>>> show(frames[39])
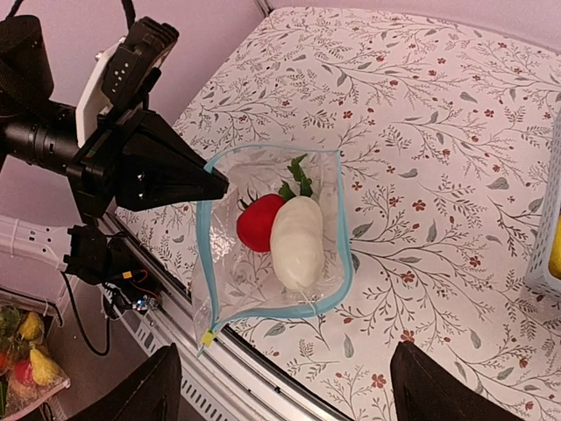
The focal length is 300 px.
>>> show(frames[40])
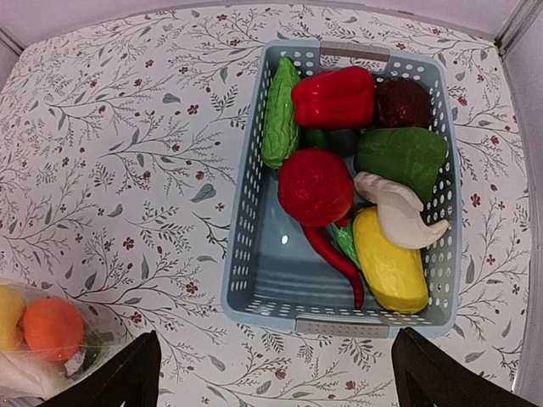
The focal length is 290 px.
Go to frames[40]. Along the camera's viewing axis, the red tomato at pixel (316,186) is 24.3 cm out.
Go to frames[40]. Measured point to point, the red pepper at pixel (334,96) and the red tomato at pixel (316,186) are 9.2 cm apart.
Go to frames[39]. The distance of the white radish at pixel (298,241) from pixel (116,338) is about 44.1 cm.
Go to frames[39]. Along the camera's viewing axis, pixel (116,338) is 47.4 cm out.
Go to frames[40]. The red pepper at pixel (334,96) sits 25.8 cm from the camera.
